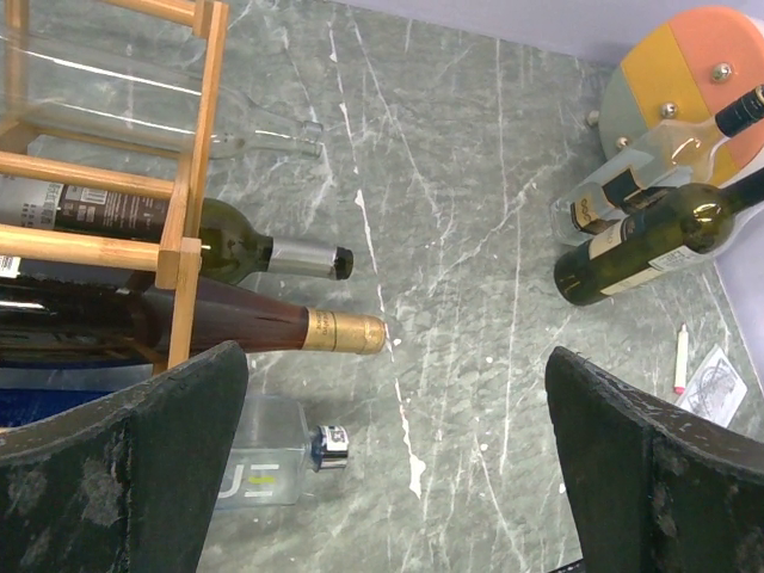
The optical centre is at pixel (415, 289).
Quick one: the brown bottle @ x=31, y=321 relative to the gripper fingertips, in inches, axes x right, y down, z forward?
(-7.5, 0.0, 4.4)
